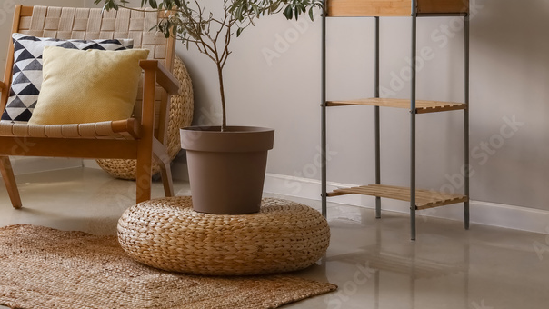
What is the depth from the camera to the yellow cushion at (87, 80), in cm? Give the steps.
Edge pixels: (28, 122), (148, 50)
Real span parallel to the image plane ≈ 46.3 cm
Apparent span = √((148 - 28)² + (122 - 50)²) = 140 px
Focal length ≈ 880 px
Depth = focal length · real span / apparent span = 880 · 46.3 / 140 = 291.0 cm
